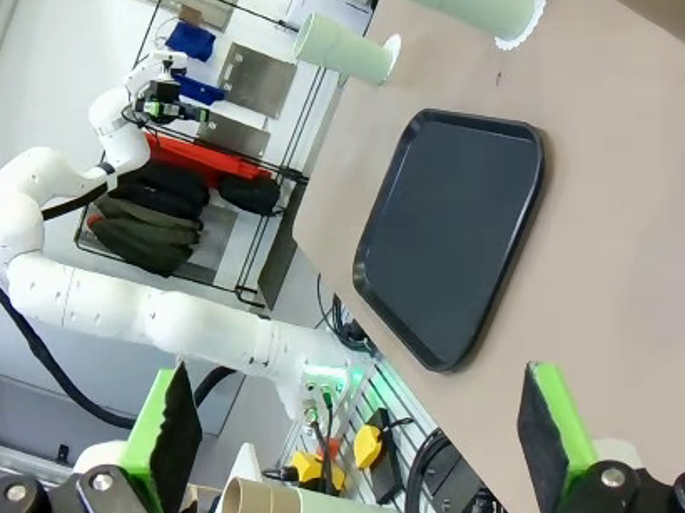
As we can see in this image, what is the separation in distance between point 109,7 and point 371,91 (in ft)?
11.883

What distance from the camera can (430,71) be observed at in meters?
0.837

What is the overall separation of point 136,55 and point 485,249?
13.250ft

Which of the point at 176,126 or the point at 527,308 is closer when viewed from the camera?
the point at 527,308

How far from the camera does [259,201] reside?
13.717 feet

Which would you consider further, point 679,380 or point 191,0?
point 191,0

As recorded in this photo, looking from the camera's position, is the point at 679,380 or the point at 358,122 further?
the point at 358,122

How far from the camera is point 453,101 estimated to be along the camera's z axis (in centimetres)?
74.7

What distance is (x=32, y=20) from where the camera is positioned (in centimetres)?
375.7

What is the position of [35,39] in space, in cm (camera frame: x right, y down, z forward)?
(-223.0, -154.8, 380.0)

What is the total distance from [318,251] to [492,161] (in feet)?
1.604

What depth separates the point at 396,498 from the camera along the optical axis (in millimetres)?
866

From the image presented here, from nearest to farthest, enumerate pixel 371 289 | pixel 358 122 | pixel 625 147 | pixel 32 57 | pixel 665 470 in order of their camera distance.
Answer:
pixel 665 470, pixel 625 147, pixel 371 289, pixel 358 122, pixel 32 57

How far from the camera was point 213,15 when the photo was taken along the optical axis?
4.051 meters

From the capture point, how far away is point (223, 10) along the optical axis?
4.057m

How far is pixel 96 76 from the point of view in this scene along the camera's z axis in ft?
13.052

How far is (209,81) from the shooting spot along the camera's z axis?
13.719 ft

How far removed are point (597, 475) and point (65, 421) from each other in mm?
5259

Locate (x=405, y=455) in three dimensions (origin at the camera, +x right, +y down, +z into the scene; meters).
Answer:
(0.095, 0.305, 0.891)

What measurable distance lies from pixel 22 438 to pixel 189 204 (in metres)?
2.626

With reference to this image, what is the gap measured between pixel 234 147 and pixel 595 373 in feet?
13.652

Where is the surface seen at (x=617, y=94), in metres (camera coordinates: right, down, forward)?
(0.236, -0.136, 0.469)

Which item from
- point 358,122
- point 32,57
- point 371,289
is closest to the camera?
point 371,289
